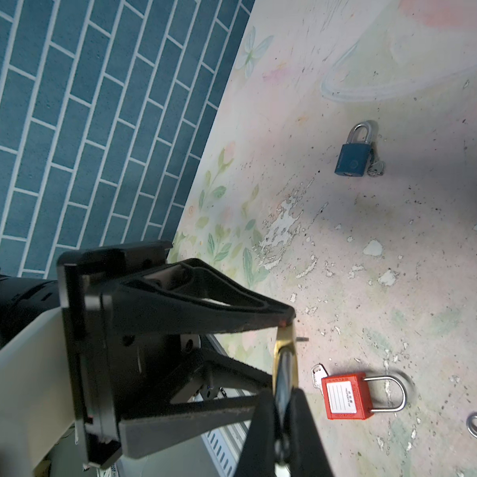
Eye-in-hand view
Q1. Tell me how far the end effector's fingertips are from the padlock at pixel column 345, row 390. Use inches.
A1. I estimate 8.4 inches.

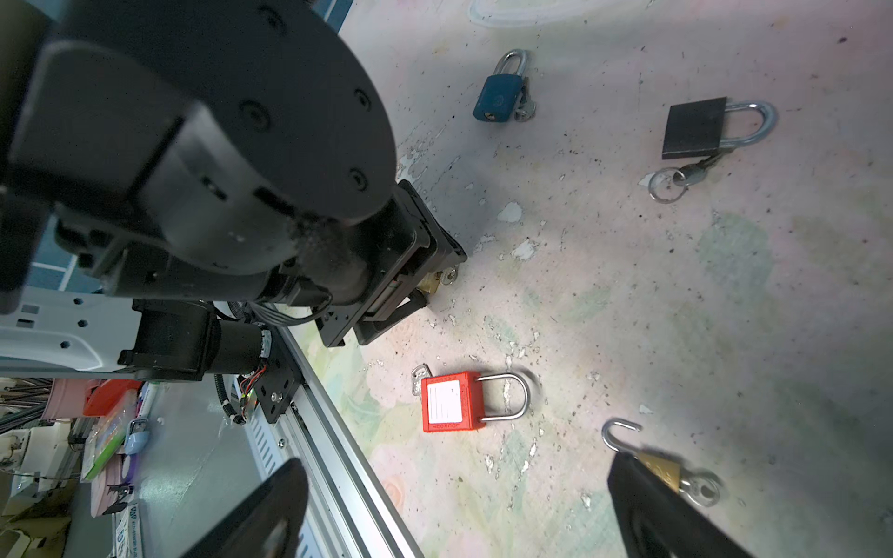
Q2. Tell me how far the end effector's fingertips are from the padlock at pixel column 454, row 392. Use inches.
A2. I estimate 5.5 inches.

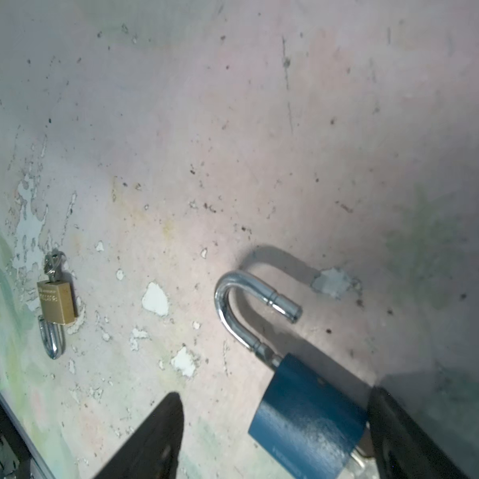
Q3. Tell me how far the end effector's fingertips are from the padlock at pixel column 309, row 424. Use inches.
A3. I estimate 0.6 inches.

